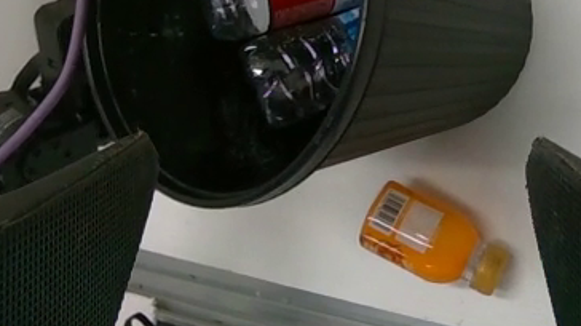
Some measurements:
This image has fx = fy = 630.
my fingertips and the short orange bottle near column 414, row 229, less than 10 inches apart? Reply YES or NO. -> NO.
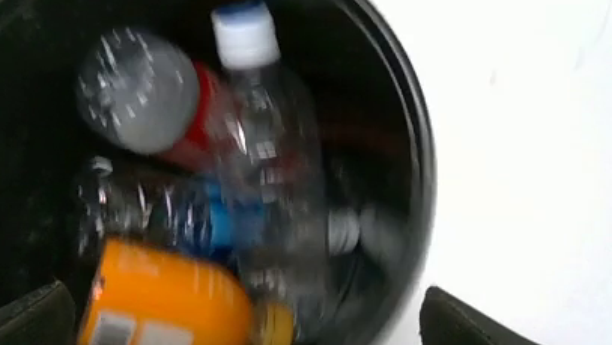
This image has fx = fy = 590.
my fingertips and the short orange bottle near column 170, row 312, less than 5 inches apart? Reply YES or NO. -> NO.
